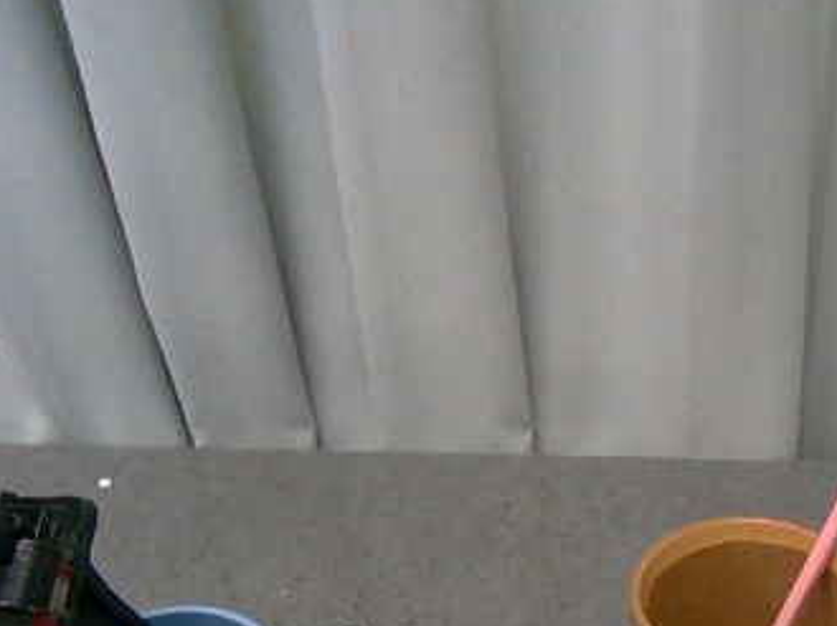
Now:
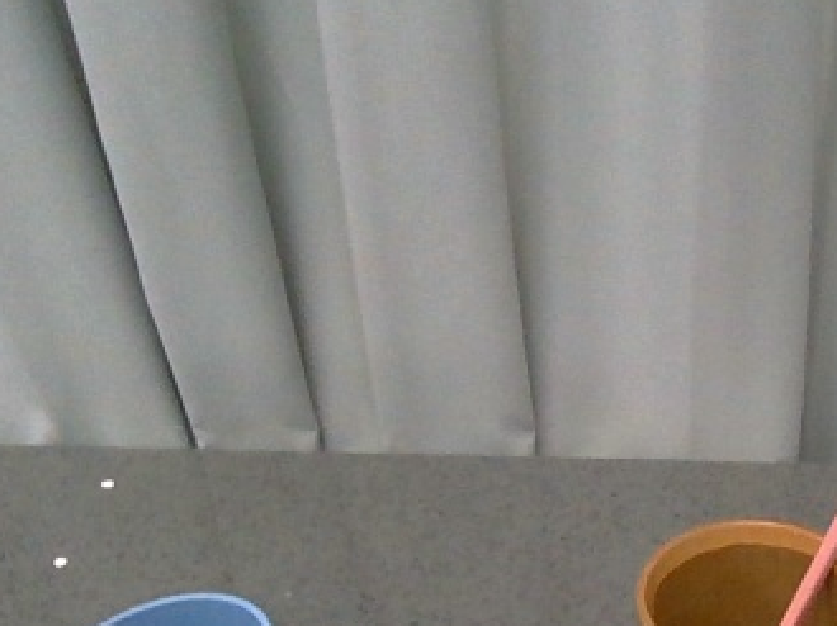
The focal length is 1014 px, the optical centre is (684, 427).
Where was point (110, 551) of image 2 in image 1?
[107, 549]
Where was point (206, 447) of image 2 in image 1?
[204, 446]
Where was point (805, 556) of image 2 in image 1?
[800, 553]
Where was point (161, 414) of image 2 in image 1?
[158, 413]
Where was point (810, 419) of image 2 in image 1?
[808, 417]
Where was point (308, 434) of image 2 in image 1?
[305, 433]
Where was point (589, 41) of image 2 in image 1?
[585, 39]
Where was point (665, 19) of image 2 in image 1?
[661, 16]
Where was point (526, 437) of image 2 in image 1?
[523, 435]
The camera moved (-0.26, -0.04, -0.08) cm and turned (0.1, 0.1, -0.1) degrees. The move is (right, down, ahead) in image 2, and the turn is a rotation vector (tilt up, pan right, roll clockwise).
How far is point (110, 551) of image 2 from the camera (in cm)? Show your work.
Match in image 1: (107, 549)
Lens distortion: small
Without the rotation = (107, 549) rotated by (-0.1, -0.1, 0.1) degrees = (104, 550)
Parallax in x = 104 − 110 = -6 px, too small to triangulate
Estimated depth ≈ 56.5 cm
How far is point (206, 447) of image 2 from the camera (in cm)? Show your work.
Match in image 1: (204, 446)
Lens distortion: small
Without the rotation = (204, 446) rotated by (-0.1, -0.1, 0.1) degrees = (202, 447)
Parallax in x = 202 − 206 = -4 px, too small to triangulate
Estimated depth ≈ 65.5 cm
